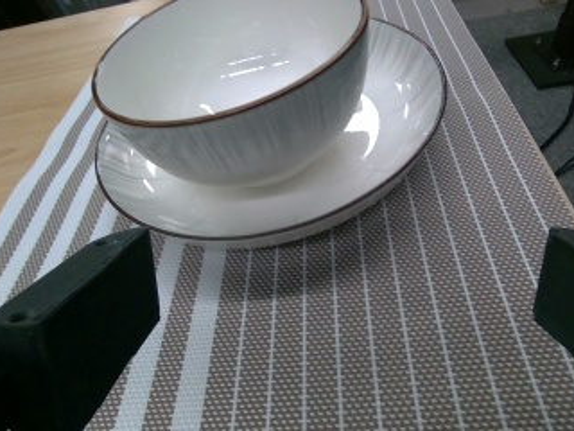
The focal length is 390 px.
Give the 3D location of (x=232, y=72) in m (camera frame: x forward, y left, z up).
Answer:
(0.214, 0.029, 0.078)

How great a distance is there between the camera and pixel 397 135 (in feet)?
0.641

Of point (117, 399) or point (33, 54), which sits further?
point (33, 54)

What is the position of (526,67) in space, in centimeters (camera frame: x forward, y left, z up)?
(119.9, -77.3, 47.8)

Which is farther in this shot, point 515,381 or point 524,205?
point 524,205

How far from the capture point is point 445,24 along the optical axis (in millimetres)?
270

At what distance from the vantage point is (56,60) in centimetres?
38.7

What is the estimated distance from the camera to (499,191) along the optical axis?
0.562ft

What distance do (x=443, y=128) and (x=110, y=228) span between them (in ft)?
0.616

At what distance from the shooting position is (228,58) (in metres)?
0.212

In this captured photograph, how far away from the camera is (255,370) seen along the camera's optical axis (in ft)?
0.485

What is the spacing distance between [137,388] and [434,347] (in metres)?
0.114

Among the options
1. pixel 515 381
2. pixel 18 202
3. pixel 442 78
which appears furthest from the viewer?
pixel 18 202

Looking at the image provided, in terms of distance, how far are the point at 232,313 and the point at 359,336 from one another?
2.14 inches

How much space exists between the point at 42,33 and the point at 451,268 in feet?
1.635

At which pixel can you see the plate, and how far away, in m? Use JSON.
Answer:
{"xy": [356, 169], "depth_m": 0.193}

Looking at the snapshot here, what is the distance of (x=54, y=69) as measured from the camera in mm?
373

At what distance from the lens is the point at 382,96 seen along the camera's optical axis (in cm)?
21.9
